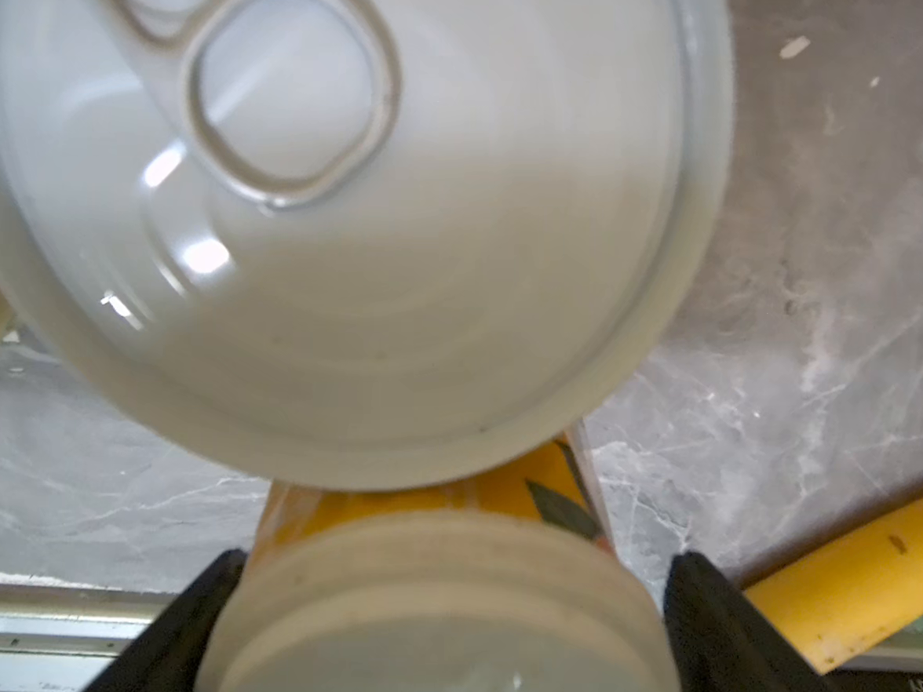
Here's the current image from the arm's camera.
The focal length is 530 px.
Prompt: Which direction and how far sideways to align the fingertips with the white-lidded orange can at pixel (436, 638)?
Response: left by 0.1 in

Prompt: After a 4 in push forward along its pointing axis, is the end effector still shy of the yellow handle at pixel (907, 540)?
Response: nope

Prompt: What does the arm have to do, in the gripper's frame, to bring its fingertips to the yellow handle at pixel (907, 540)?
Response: right by 5.0 in, then down by 1.6 in, then forward by 1.6 in

